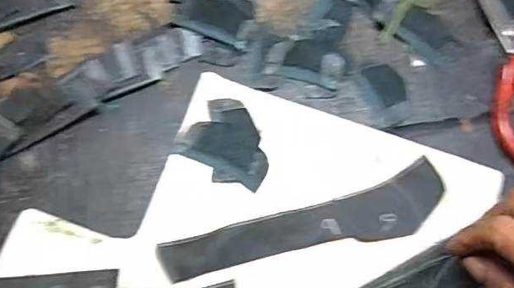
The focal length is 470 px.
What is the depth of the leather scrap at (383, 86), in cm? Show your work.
Edges: (379, 64), (389, 108)
Physical size: about 3.5 cm
Size in pixels = sqrt((389 - 379)^2 + (108 - 64)^2) = 45 px
Depth = focal length * physical size / size in pixels = 470 * 3.5 / 45 = 36.6 cm
